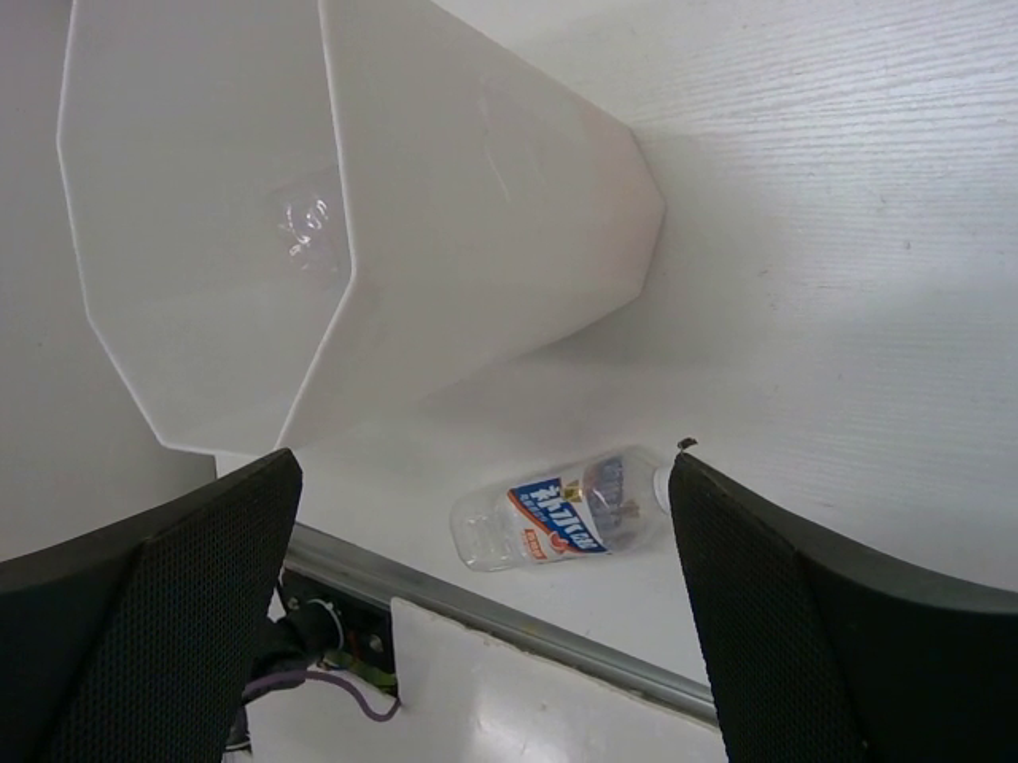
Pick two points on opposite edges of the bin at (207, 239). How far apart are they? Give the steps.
Real size ≈ 33.0 cm
Opposite edges: (70, 228), (660, 228)
Size in pixels = 660 - 70 = 590 px
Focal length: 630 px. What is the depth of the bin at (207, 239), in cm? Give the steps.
Depth = focal length × real size / size in pixels = 630 × 33.0 / 590 = 35.2 cm
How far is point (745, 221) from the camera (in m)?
0.384
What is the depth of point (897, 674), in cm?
6.1
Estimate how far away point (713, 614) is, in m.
0.117
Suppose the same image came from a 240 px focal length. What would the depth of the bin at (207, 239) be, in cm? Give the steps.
Depth = focal length × real size / size in pixels = 240 × 33.0 / 590 = 13.4 cm
